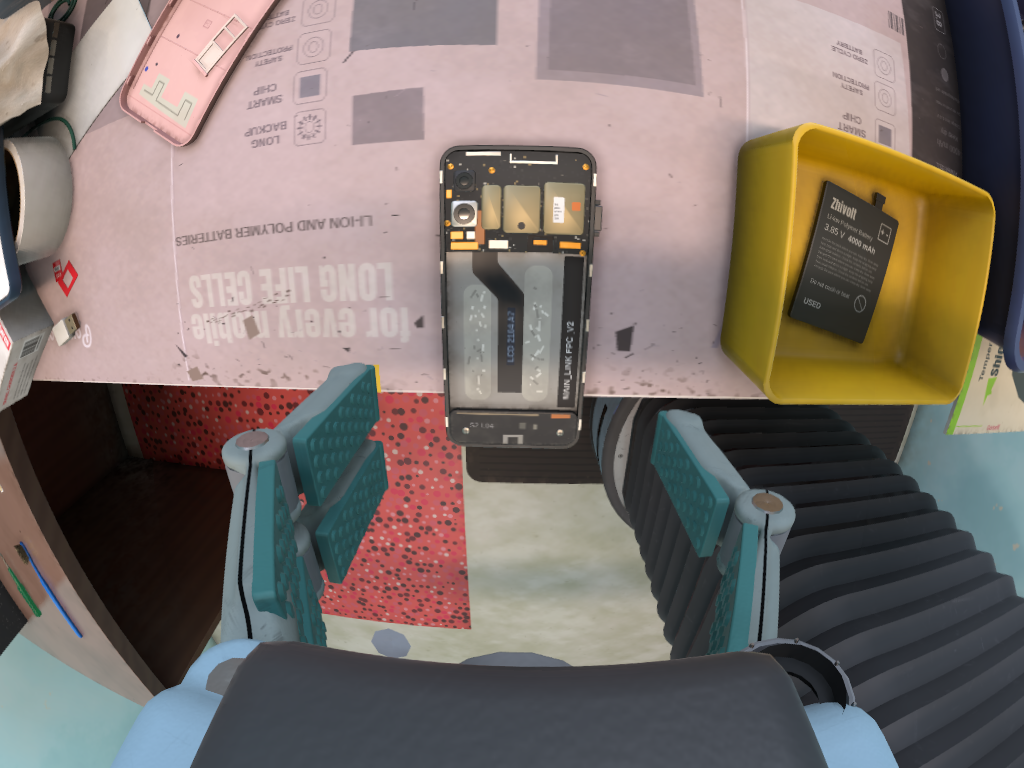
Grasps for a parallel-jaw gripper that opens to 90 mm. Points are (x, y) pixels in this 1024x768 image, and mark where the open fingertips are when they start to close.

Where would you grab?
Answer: [[424, 303], [607, 306]]

